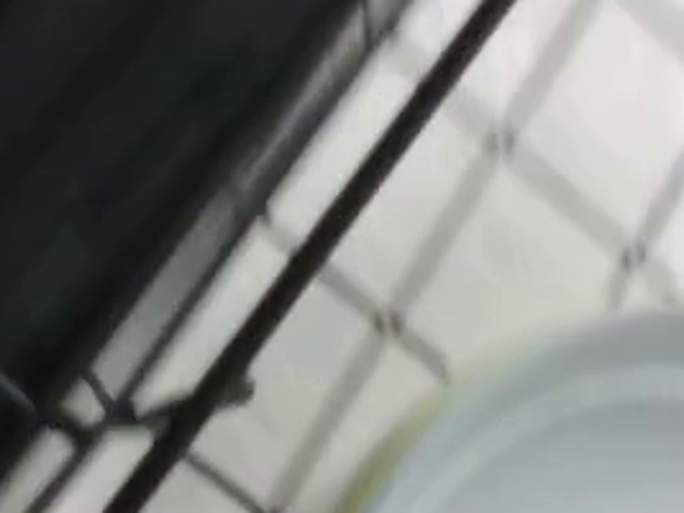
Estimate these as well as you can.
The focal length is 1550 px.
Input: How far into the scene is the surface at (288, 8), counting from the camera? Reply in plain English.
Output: Looking through the camera, the surface at (288, 8) is about 0.343 meters away.
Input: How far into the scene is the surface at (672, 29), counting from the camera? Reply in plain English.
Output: Looking through the camera, the surface at (672, 29) is about 0.385 meters away.
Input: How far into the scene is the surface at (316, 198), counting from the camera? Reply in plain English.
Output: Looking through the camera, the surface at (316, 198) is about 0.338 meters away.
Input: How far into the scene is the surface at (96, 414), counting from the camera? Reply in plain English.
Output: Looking through the camera, the surface at (96, 414) is about 0.308 meters away.
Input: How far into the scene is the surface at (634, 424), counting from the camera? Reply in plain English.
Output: Looking through the camera, the surface at (634, 424) is about 0.332 meters away.
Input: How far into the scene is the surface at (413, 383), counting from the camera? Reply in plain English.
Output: Looking through the camera, the surface at (413, 383) is about 0.341 meters away.
